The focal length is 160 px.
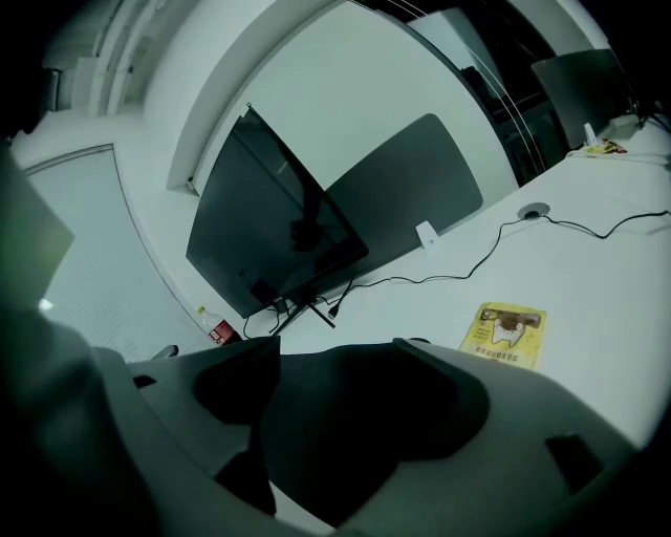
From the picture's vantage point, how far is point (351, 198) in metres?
0.37

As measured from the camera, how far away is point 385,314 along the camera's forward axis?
0.28m

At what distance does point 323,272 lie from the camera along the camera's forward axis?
0.35 m

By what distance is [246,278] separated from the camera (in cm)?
44.8

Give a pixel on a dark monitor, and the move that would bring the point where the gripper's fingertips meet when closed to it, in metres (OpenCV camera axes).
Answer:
(278, 227), offset (-0.116, -0.130, 0.212)

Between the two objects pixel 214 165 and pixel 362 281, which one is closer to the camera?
pixel 214 165

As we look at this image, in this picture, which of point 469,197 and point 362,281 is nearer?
point 469,197

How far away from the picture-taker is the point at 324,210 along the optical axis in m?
0.28

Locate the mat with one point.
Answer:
(345,430)

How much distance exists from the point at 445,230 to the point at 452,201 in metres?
0.07

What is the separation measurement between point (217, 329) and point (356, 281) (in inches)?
19.31

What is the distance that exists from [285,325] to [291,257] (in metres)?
0.30

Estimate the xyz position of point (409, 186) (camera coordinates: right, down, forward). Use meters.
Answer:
(0.164, -0.174, 0.318)

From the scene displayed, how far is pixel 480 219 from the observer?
11.08 inches

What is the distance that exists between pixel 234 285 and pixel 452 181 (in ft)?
2.30

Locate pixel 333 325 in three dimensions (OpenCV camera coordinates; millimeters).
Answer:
(-6, 143, 349)

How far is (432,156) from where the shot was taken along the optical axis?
10.75 inches

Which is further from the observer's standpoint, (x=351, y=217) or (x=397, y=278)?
(x=351, y=217)

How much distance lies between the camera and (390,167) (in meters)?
0.31
